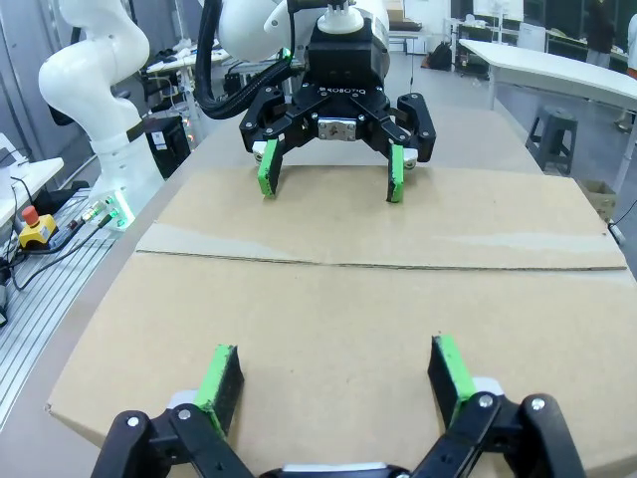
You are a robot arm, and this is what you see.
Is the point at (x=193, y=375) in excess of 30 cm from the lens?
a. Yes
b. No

b

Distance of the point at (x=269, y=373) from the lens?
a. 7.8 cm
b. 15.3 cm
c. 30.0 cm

b

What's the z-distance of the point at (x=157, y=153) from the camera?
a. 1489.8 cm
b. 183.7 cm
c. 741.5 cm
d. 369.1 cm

b

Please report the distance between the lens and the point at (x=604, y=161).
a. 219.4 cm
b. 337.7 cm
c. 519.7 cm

a

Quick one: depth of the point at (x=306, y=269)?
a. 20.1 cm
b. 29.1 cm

a

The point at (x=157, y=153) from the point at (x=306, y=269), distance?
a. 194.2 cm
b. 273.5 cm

a

